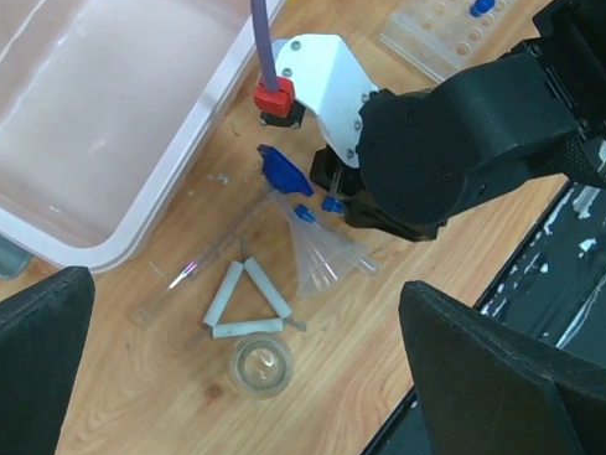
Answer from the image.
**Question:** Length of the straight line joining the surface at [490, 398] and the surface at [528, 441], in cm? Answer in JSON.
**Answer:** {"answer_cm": 1.3}

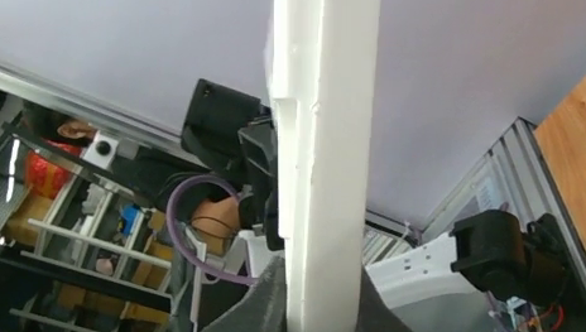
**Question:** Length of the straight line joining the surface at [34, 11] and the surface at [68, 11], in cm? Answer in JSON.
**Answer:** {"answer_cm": 5.2}

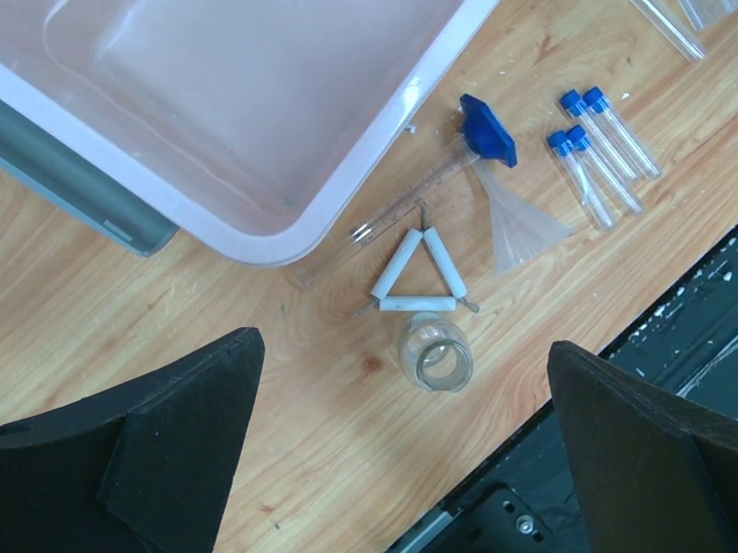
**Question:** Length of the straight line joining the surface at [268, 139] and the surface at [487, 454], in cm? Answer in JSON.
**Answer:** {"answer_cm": 28.1}

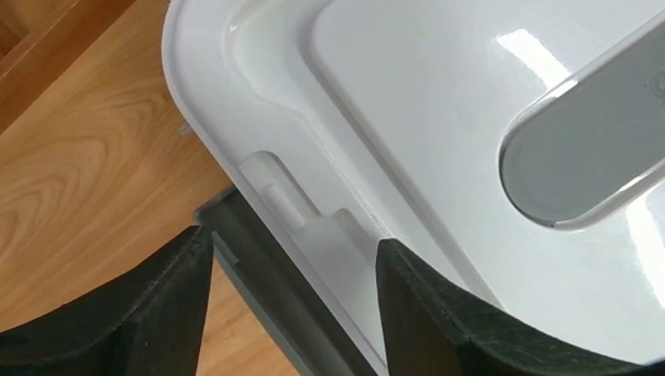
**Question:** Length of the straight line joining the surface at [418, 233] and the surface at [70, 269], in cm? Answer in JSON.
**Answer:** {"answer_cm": 23.6}

